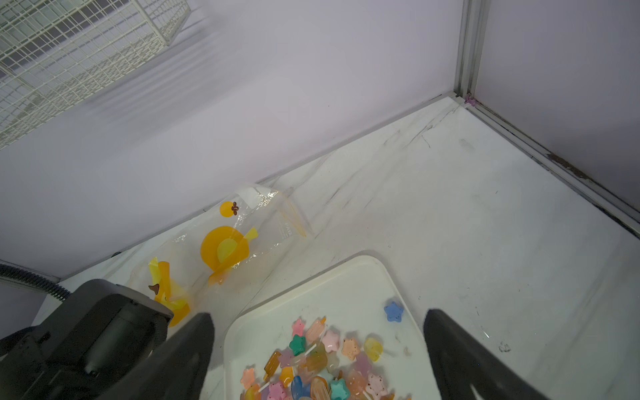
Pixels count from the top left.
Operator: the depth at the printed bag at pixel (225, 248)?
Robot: 40.9 centimeters.
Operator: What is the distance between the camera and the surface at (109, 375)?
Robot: 16.2 centimeters.
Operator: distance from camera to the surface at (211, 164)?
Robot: 51.1 centimeters.
